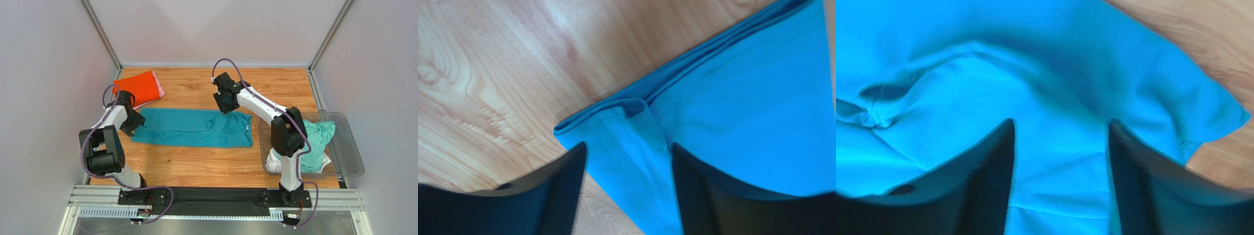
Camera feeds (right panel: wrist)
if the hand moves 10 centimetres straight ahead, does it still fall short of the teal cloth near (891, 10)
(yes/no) no
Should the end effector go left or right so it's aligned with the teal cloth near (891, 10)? left
